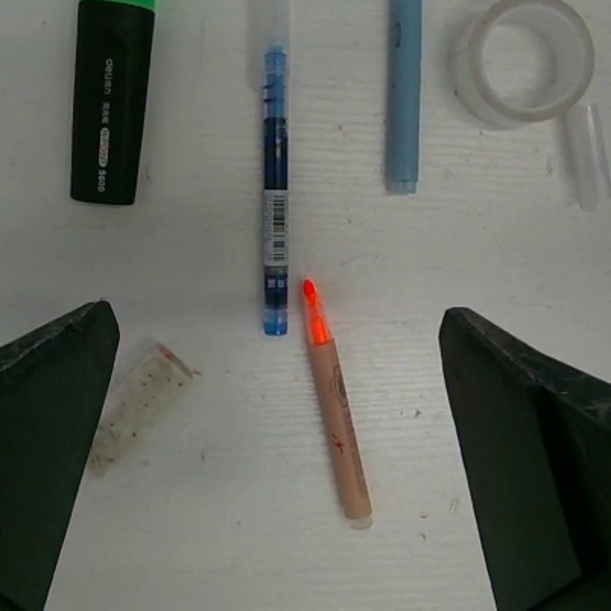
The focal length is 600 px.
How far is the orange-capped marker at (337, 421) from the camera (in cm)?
26.0
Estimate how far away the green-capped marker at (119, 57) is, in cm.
21.4
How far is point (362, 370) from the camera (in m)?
0.25
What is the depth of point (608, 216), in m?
0.26
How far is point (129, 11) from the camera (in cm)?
21.6
